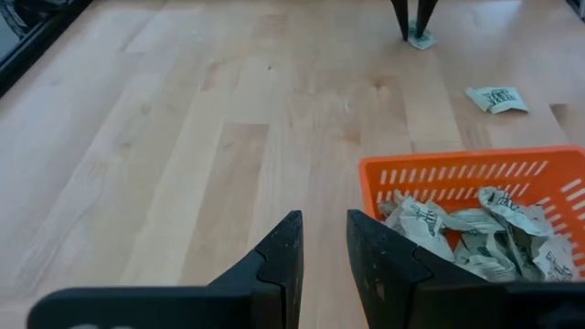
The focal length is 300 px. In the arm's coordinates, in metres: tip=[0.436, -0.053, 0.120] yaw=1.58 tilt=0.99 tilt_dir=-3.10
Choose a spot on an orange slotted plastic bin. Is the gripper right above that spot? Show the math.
Orange slotted plastic bin: pixel (539, 174)
Going straight down, the gripper lands at: (317, 300)
Offset right in the image ≈ 0.164 m
Offset up in the image ≈ 0.074 m
Image right, in the arm's axes = (cos(yaw), sin(yaw)) = (cos(1.58), sin(1.58)) = (-0.009, 1.000)
Image up, in the arm's axes = (-sin(yaw), cos(yaw)) = (-1.000, -0.009)
Move = offset right × image right + offset up × image up = 0.164 × (-0.009, 1.000) + 0.074 × (-1.000, -0.009) = (-0.075, 0.163) m
Target = tip + move = (0.436, -0.053) + (-0.075, 0.163) = (0.361, 0.110) m
Distance to move = √((-0.075)² + 0.163²) = 0.179 m
Lined up (within 0.02 m)? 0.179 ≥ 0.02, so no
